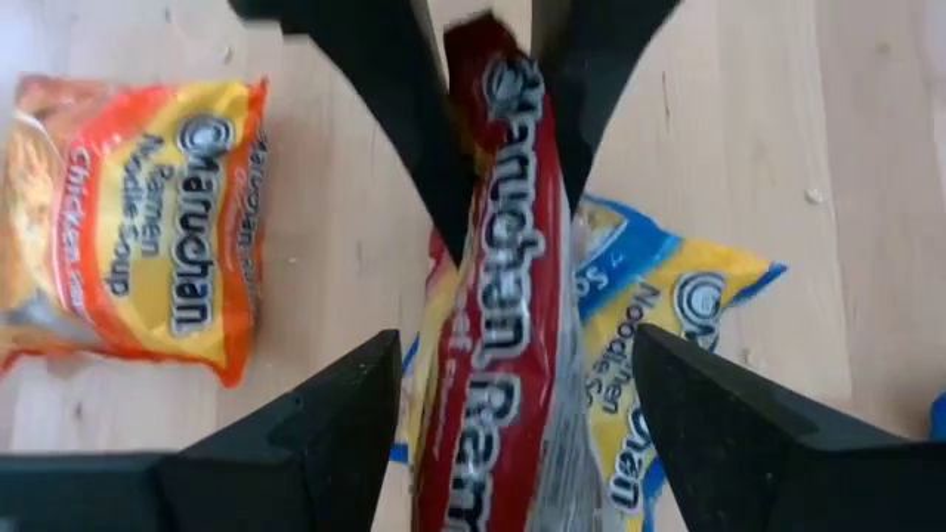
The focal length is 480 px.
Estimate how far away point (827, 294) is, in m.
0.213
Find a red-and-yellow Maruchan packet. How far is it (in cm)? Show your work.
Location: (133, 183)
Opposite edges: (125, 358), (137, 87)
Size in the image = √((137 - 125)² + (358 - 87)²) = 271 px
True size ≈ 11.1 cm
Distance from the camera = focal length · true size / size in the image = 480 · 11.1 / 271 = 19.7 cm
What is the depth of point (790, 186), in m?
0.220
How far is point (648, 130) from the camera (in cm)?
22.6
